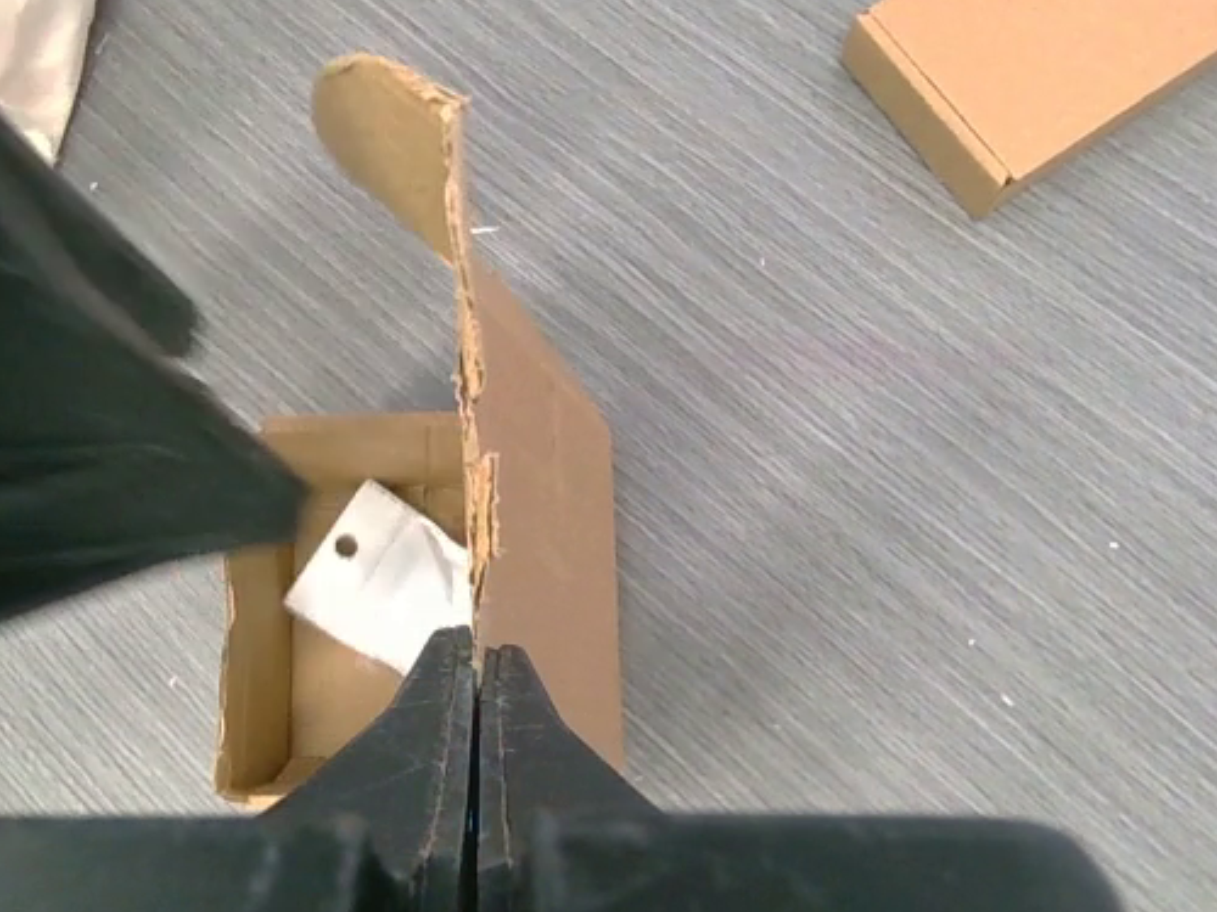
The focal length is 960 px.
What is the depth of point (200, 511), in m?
0.18
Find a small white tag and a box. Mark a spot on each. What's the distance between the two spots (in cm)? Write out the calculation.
Small white tag: pixel (385, 580), depth ≈ 32.7 cm
Box: pixel (1004, 62), depth ≈ 32.3 cm
Difference across the image ≈ 27.6 cm
Depth difference = 32.7 - 32.3 = 0.4 cm
Distance = √(difference across the image² + depth difference²) = √(27.6² + 0.4²) = 27.6 cm
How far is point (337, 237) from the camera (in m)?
0.37
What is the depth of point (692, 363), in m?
0.34
